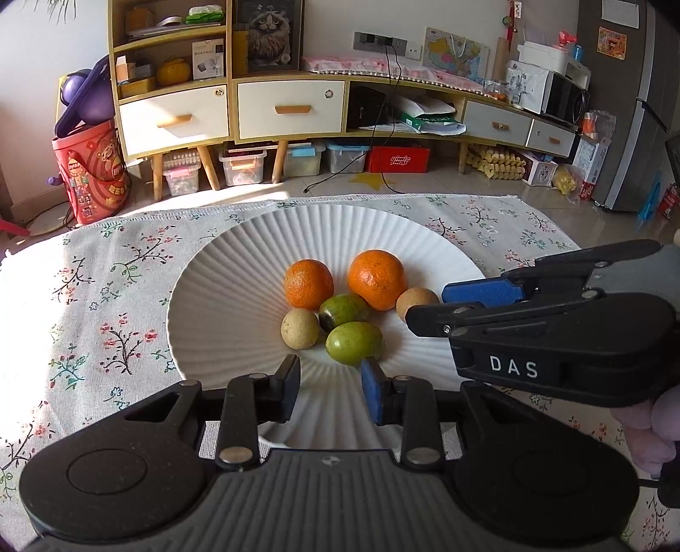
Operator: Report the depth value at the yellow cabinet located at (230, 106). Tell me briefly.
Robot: The camera is separated from the yellow cabinet located at (230, 106) by 33.9in.
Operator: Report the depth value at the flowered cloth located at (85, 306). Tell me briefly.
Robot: The camera is separated from the flowered cloth located at (85, 306) by 8.5in.
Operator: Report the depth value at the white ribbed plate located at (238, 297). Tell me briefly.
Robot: The camera is separated from the white ribbed plate located at (238, 297) by 8.4in.
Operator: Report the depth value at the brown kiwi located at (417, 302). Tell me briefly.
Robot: The camera is separated from the brown kiwi located at (417, 302) by 7.3in.
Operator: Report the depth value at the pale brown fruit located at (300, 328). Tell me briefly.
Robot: The camera is separated from the pale brown fruit located at (300, 328) by 7.6in.
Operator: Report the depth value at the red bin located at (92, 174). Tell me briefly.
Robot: The camera is separated from the red bin located at (92, 174) by 31.9in.
